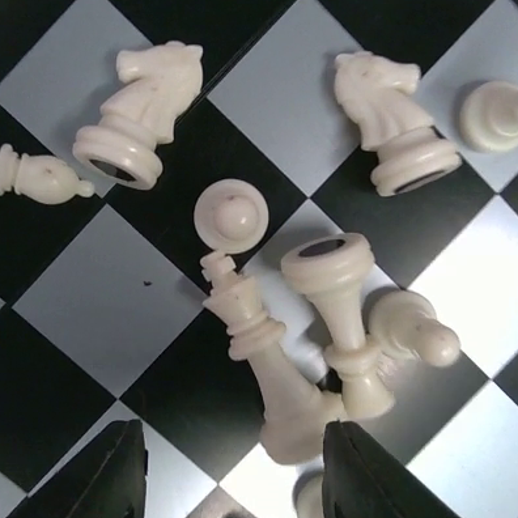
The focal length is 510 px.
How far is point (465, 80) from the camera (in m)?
0.115
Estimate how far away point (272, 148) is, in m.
0.113
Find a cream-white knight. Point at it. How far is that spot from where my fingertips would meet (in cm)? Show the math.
Where the fingertips would meet: at (235, 452), depth ≈ 9.5 cm
Cream-white knight: at (162, 75), depth ≈ 10.2 cm
Forward = object depth − fingertip depth = 10.2 − 9.5 = 0.7 cm
Right of the fingertips ≈ -1.5 cm
Down from the fingertips ≈ -7.3 cm
Distance = √(forward² + right² + down²) = √(0.7² + (-1.5)² + (-7.3)²) = 7.5 cm
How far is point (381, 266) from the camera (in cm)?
11.8
